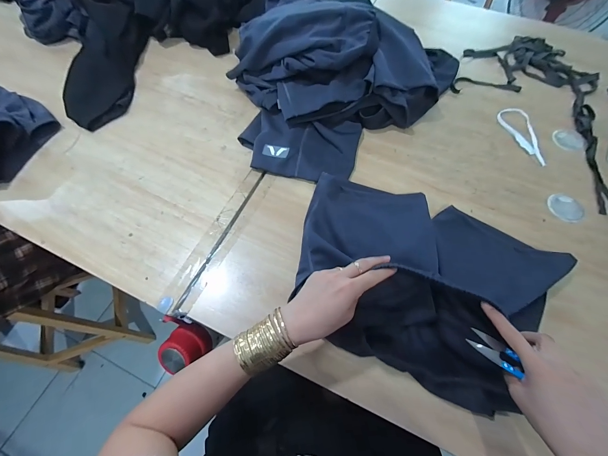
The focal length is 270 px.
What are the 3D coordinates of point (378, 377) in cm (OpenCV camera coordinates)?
(11.6, 23.1, 41.2)

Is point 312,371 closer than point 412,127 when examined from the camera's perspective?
Yes

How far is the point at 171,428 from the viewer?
28.0 cm

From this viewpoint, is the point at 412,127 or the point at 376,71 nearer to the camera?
the point at 376,71

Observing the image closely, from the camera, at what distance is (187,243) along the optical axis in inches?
20.12

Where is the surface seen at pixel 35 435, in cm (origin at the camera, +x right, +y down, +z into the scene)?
(-107.8, 83.2, 107.2)

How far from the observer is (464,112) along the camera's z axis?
26.00 inches

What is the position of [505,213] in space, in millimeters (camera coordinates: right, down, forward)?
(411, -29, 546)

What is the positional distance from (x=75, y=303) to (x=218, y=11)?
1.341 m

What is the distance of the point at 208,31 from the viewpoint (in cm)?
72.2

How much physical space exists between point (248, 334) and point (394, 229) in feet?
1.082

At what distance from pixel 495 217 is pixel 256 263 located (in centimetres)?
48.4

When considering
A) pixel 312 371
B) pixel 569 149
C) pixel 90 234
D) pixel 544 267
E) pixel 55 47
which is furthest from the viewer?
pixel 55 47

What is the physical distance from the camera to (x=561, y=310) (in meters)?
0.452

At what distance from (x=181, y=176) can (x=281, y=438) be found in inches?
20.18

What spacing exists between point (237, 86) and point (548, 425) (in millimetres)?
822

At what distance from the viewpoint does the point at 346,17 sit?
548mm

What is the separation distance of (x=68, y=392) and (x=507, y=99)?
6.100 ft

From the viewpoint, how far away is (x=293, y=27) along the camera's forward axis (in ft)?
1.806

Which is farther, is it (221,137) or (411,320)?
(221,137)

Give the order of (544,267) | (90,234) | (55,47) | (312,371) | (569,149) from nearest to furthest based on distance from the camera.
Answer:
(312,371) → (544,267) → (90,234) → (569,149) → (55,47)

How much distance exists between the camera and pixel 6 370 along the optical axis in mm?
1114

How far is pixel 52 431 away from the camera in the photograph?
1083 millimetres
